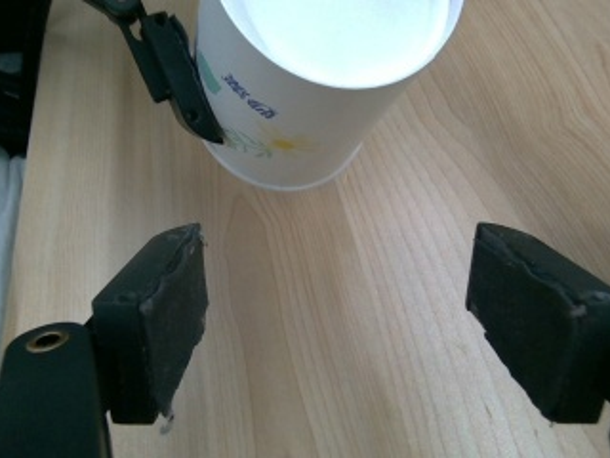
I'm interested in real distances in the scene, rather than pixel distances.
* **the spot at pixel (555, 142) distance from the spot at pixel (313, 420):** 7 inches
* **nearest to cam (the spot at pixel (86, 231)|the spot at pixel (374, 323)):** the spot at pixel (374, 323)
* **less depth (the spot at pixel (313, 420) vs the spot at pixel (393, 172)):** the spot at pixel (313, 420)
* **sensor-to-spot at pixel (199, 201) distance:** 9 inches
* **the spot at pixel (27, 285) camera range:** 8 inches
